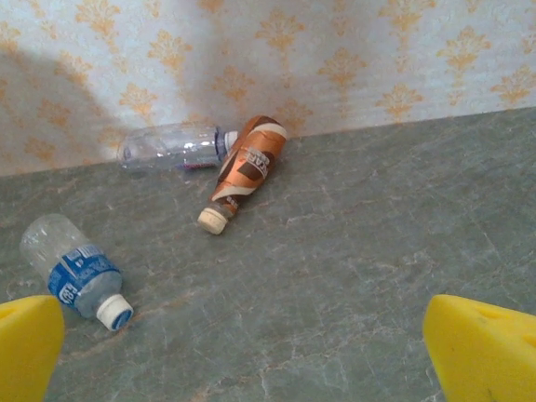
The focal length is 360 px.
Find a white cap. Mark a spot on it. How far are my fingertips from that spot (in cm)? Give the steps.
Where the fingertips would meet: at (243, 312), depth ≈ 9.3 cm
White cap: at (114, 311), depth ≈ 36.6 cm
Ahead = object depth − fingertip depth = 36.6 − 9.3 = 27.3 cm
Right of the fingertips ≈ -12.9 cm
Down from the fingertips ≈ 10.2 cm
Distance = √(ahead² + right² + down²) = √(27.3² + (-12.9)² + 10.2²) = 31.9 cm
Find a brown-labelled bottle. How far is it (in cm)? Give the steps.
Location: (253, 154)
Opposite edges: (210, 232), (273, 119)
Size in pixels = √((273 − 210)² + (232 − 119)²) = 129 px
Physical size ≈ 16.7 cm
Distance = focal length × physical size / size in pixels = 360 × 16.7 / 129 = 46.6 cm
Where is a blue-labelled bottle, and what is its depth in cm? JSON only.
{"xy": [82, 276], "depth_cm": 37.4}
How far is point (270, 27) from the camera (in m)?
0.434
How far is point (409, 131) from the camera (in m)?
0.494
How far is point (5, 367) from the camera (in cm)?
7.2
